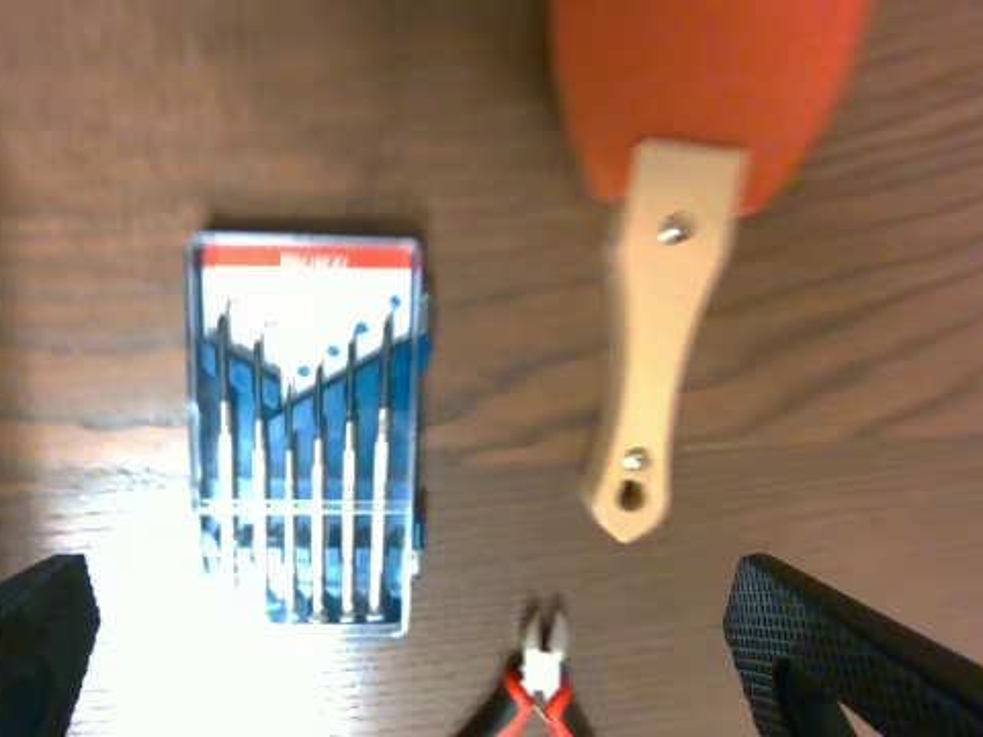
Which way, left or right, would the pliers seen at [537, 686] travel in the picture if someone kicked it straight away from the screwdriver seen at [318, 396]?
right
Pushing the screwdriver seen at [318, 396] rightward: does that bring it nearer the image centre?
yes
